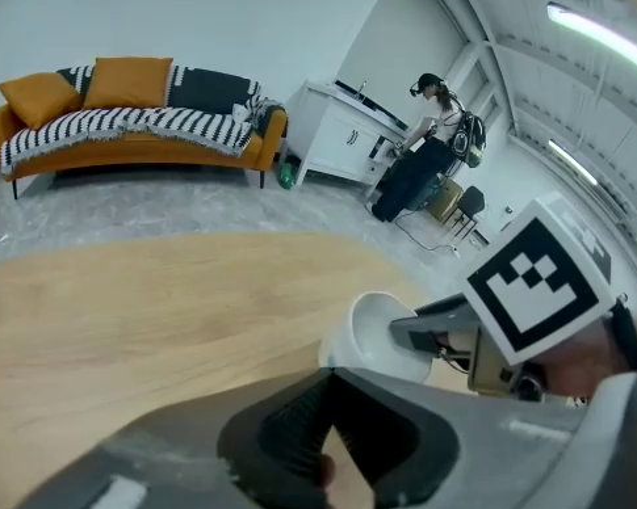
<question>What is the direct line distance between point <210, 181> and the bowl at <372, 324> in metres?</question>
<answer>1.4 m.</answer>
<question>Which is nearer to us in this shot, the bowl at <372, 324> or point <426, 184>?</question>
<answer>The bowl at <372, 324>.</answer>
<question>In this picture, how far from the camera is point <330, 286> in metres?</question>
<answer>0.3 m.</answer>
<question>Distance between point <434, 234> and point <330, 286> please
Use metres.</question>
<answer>2.4 m.</answer>
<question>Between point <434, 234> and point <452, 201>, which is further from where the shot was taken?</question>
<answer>Point <452, 201>.</answer>
